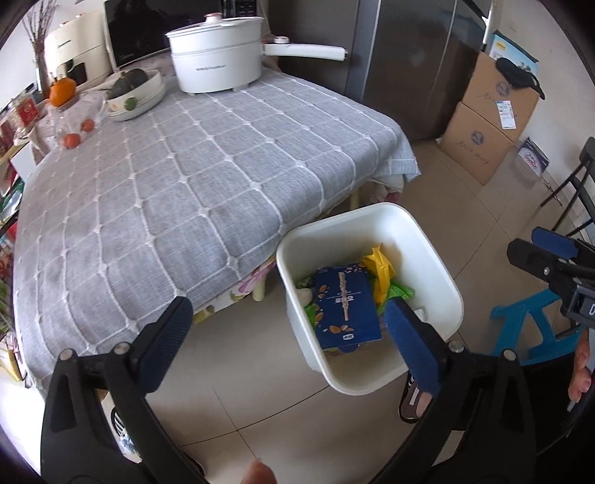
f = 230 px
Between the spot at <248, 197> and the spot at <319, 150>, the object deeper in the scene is the spot at <319, 150>.
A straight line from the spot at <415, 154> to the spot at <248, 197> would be 91.5 cm long.
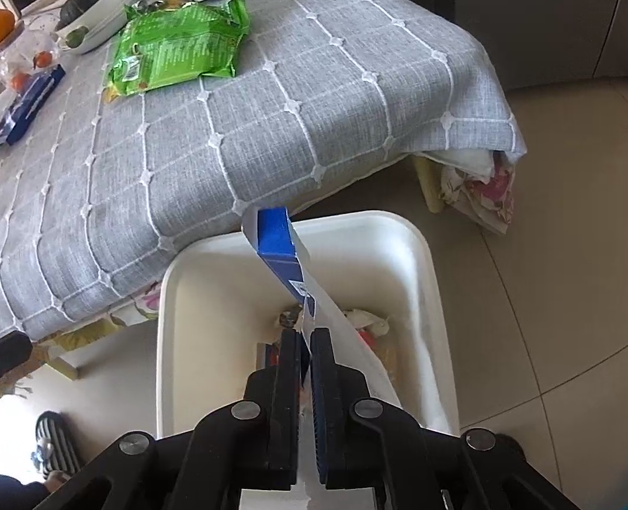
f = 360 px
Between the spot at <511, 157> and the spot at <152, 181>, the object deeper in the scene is the spot at <511, 157>.
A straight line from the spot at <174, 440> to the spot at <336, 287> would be 32.5 cm long.
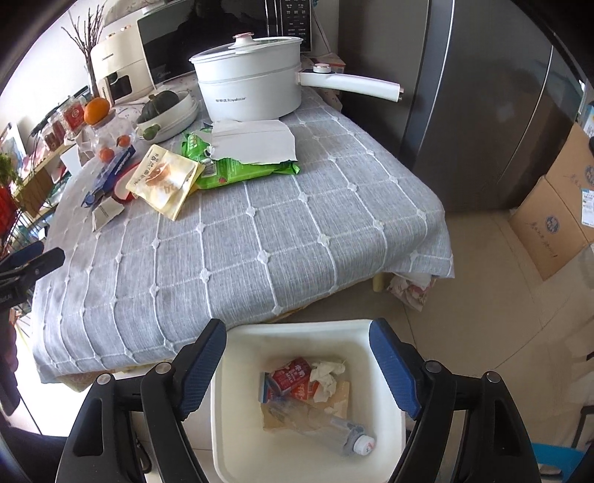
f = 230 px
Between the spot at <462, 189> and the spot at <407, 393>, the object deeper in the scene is the spot at <462, 189>.
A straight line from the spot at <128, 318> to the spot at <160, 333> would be 4.9 cm long.
